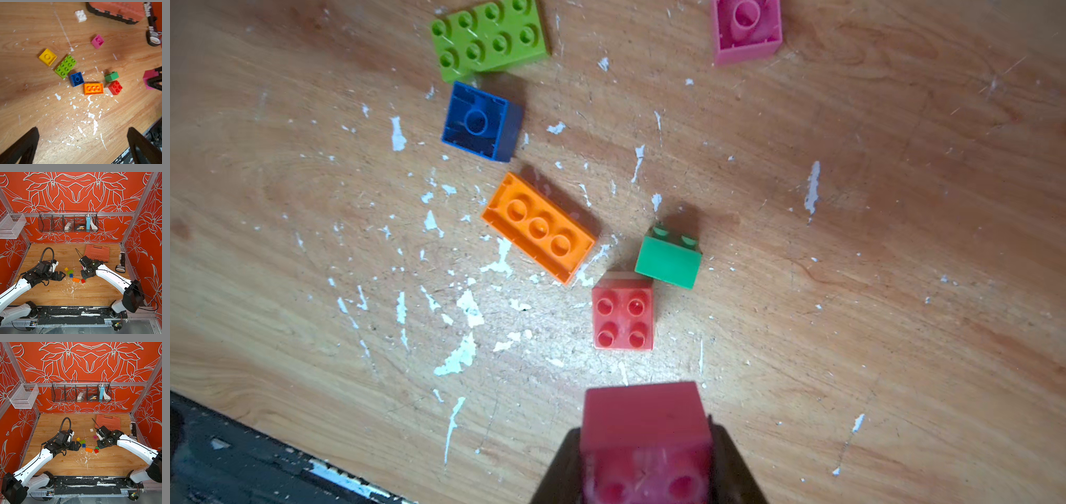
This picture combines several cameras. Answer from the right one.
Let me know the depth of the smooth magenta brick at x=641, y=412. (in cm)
8.9 cm.
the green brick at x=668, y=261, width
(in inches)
1.3 in.
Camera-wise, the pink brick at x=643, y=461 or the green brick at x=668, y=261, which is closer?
The pink brick.
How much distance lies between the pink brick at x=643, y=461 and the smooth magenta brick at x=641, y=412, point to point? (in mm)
11 mm.
